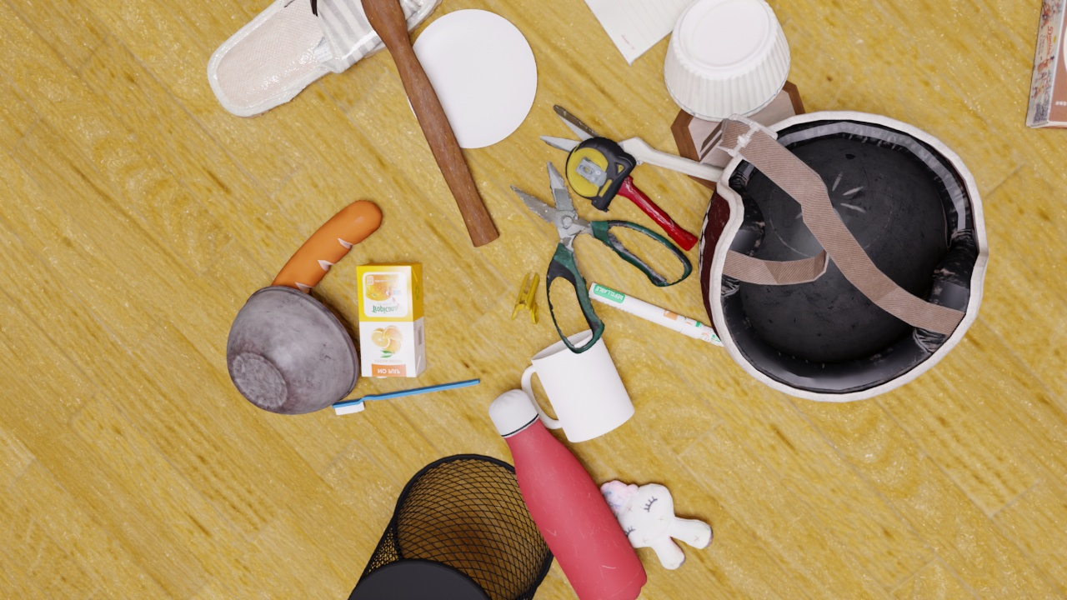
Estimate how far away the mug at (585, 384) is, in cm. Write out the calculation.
Opposite edges: (555, 343), (597, 437)
Actual size parallel to the image plane ~ 10.5 cm
Size in the image = sqrt((597 - 555)**2 + (437 - 343)**2) = 103 px
Focal length ~ 760 px
Distance = focal length * actual size / size in the image = 760 * 10.5 / 103 = 77.5 cm
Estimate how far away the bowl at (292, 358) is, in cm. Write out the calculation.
Opposite edges: (226, 351), (357, 352)
Actual size parallel to the image plane ~ 13.4 cm
Size in the image = sqrt((357 - 226)**2 + (352 - 351)**2) = 131 px
Distance = focal length * actual size / size in the image = 760 * 13.4 / 131 = 77.7 cm
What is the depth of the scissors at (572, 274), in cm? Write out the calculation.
Opposite edges: (512, 188), (690, 271)
Actual size parallel to the image plane ~ 19.5 cm
Size in the image = sqrt((690 - 512)**2 + (271 - 188)**2) = 196 px
Distance = focal length * actual size / size in the image = 760 * 19.5 / 196 = 75.6 cm
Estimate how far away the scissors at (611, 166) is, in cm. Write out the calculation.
Opposite edges: (542, 136), (692, 248)
Actual size parallel to the image plane ~ 18.4 cm
Size in the image = sqrt((692 - 542)**2 + (248 - 136)**2) = 187 px
Distance = focal length * actual size / size in the image = 760 * 18.4 / 187 = 74.8 cm
